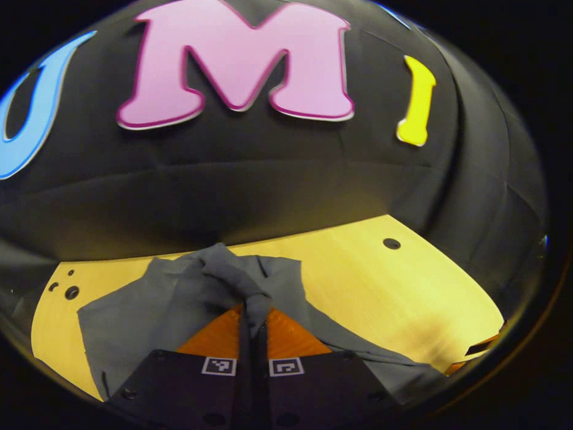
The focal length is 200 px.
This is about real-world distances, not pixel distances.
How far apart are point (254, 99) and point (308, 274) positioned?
36.1 cm

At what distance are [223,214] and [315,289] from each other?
9.40 inches

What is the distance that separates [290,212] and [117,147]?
35.4 cm

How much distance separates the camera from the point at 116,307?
0.723 ft

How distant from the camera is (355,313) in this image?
0.29 m

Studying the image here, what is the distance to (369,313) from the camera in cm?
29.3

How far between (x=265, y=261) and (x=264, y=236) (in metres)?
0.08

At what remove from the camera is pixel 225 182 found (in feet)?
1.00

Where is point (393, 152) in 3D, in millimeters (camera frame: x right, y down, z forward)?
(274, -175, 414)

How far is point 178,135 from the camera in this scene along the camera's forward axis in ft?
0.72

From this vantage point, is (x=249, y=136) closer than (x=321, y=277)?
Yes

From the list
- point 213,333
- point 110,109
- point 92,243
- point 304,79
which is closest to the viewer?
point 213,333

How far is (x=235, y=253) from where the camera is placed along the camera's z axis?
0.42 metres

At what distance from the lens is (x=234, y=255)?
1.331 feet

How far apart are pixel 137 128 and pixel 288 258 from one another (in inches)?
15.04

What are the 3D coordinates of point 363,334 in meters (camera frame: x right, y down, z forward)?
(0.140, 0.220, 0.251)

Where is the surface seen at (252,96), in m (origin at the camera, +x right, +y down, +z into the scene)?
(-0.038, -0.184, 0.217)

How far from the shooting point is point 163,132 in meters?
0.20

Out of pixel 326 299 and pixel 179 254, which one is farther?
pixel 179 254

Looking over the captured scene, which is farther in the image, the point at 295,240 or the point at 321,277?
the point at 295,240

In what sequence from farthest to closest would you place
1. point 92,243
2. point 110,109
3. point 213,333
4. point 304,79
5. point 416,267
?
point 416,267, point 92,243, point 304,79, point 110,109, point 213,333

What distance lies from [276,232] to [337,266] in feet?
0.55

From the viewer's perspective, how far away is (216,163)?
0.897 ft
